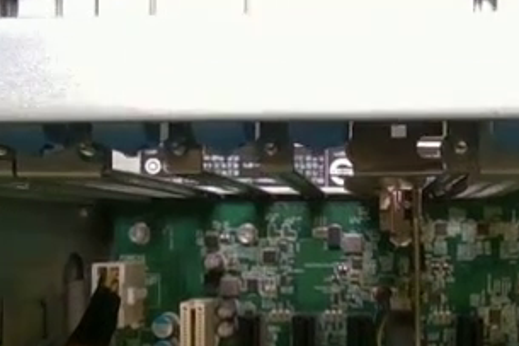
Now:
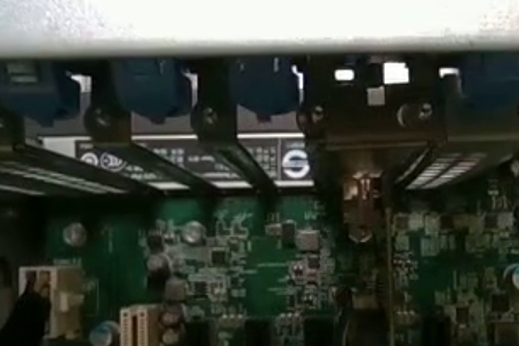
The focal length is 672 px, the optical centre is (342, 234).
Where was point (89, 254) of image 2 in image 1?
[152, 251]
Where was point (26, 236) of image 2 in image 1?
[95, 233]
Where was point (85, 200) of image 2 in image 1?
[150, 202]
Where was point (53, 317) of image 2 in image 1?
[121, 310]
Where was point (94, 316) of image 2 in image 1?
[156, 307]
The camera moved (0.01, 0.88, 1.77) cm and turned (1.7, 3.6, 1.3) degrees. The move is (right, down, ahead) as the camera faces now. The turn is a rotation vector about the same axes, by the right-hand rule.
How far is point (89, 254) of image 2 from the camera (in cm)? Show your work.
Same point in image 1: (152, 251)
Lens distortion: small
With the camera's turn undone = (152, 251) rotated by (-1.7, -3.6, -1.3) degrees = (106, 276)
Parallax in y = 276 − 254 = 22 px
Pixels from centre = 276 − 234 = 42 px
Depth = (focal length × move down − pixels from centre × move ahead) ÷ parallax = (672 × 0.88 − 42 × 1.77) ÷ 22 = (591.36 − 74.34) ÷ 22 = 517.02 ÷ 22 = 23.5 cm
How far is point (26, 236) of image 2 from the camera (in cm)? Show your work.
Same point in image 1: (95, 233)
Lens distortion: small
With the camera's turn undone = (95, 233) rotated by (-1.7, -3.6, -1.3) degrees = (46, 259)
Parallax in y = 259 − 236 = 23 px
Pixels from centre = 259 − 234 = 25 px
Depth = (focal length × move down − pixels from centre × move ahead) ÷ parallax = (672 × 0.88 − 25 × 1.77) ÷ 23 = (591.36 − 44.25) ÷ 23 = 547.11 ÷ 23 = 23.8 cm
